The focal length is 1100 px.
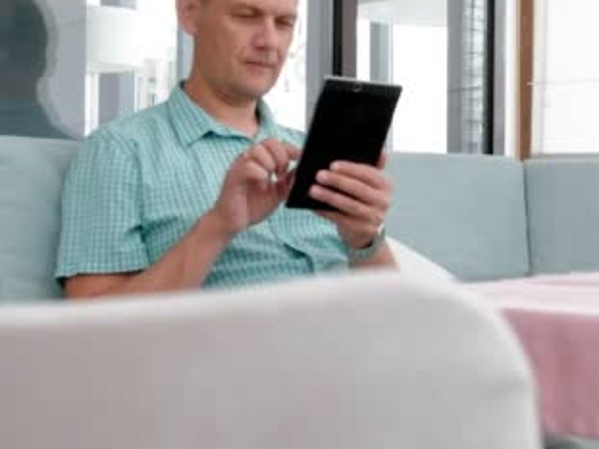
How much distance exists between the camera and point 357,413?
0.34 meters

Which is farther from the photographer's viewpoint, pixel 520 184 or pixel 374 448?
pixel 520 184

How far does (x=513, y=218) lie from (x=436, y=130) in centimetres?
111

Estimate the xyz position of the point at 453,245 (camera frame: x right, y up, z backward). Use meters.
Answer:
(0.40, -0.05, -2.89)

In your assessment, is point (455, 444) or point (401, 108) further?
point (401, 108)

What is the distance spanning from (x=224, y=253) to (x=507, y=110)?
2.63 metres

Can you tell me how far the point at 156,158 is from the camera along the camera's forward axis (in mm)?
1764

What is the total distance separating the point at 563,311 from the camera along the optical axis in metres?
0.96

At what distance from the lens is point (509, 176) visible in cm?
309

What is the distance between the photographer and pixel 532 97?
4146 mm

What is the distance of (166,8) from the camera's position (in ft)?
10.0

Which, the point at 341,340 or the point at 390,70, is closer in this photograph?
the point at 341,340

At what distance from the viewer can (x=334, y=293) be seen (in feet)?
1.08

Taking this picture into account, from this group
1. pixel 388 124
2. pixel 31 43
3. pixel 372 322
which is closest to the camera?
pixel 372 322

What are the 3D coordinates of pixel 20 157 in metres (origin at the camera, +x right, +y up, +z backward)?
(-0.44, 0.11, -1.71)

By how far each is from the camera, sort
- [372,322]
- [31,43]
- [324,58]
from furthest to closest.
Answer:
[324,58] > [31,43] > [372,322]

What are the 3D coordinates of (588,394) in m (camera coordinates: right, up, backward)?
(0.24, -0.14, -0.92)

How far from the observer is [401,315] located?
1.10ft

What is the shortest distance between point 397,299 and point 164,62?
9.10 feet

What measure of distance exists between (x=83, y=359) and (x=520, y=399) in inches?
5.4

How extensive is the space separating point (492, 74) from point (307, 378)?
3.97m

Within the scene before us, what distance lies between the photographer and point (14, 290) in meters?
1.66

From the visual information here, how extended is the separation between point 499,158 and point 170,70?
956 mm
